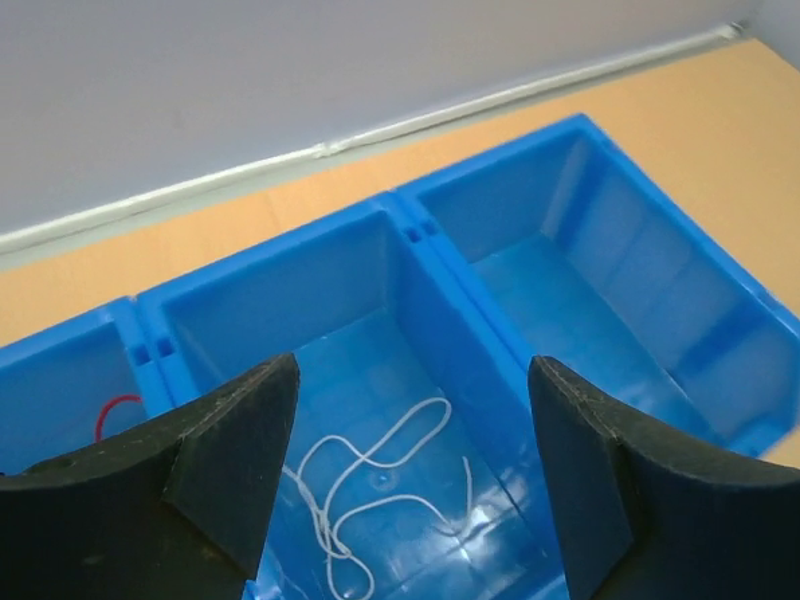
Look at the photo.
**Question:** Checking alignment with the blue bin near (x=588, y=273): does the arm go left or right?
**Answer:** right

**Question:** How far forward along the approach axis does the blue bin near (x=588, y=273) sit relative to the gripper's fingertips, in cm? Number only.
**Answer:** 19.9

